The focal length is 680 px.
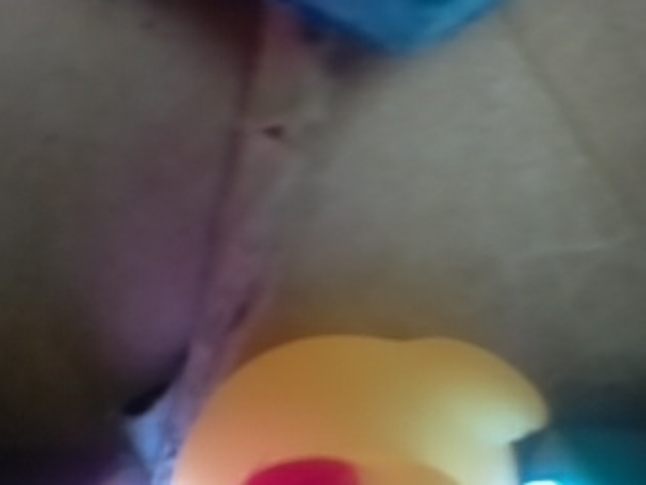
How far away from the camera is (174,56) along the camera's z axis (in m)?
0.06

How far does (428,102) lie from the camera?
2.32 inches

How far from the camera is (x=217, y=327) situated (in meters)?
0.06

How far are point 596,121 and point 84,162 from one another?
0.151 feet

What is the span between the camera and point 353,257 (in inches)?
2.39

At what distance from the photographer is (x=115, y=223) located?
0.06 metres

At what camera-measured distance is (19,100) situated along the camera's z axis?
0.05m

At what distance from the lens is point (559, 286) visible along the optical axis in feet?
0.21

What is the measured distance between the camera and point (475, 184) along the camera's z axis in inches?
2.43

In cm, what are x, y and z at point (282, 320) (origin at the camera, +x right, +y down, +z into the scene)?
(-0.4, 0.7, 6.1)

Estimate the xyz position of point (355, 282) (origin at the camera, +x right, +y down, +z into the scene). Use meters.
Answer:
(0.003, 0.004, 0.061)

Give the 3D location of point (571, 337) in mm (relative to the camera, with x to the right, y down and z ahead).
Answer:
(25, 10, 67)

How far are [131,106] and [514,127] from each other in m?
0.03

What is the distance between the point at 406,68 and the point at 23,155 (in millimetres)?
33

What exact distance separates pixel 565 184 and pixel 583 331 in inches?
0.60

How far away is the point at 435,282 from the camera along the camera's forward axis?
63mm
